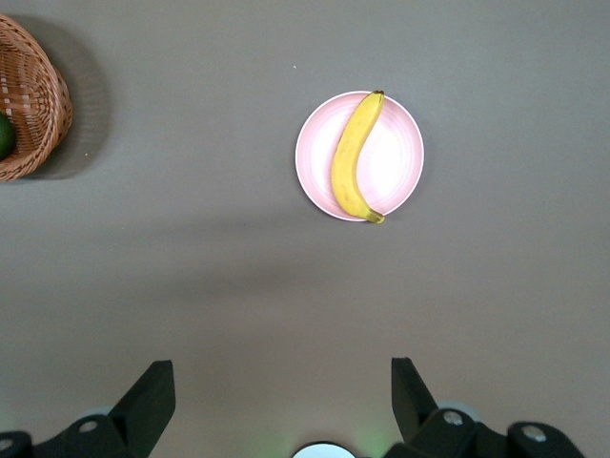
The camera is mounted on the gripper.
- How far is the pale pink plate from me, looking through this camera?
- approximately 57.6 cm
- From this vantage point, how far off is the oval brown wicker basket?
- approximately 57.9 cm
- Give a pixel on the yellow banana, and its distance along the optical axis in centimetres.
- (350, 157), 55.4 cm
- Is the spot at pixel (108, 86) less than 100 cm from the camera?
- yep
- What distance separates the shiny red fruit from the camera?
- not in frame
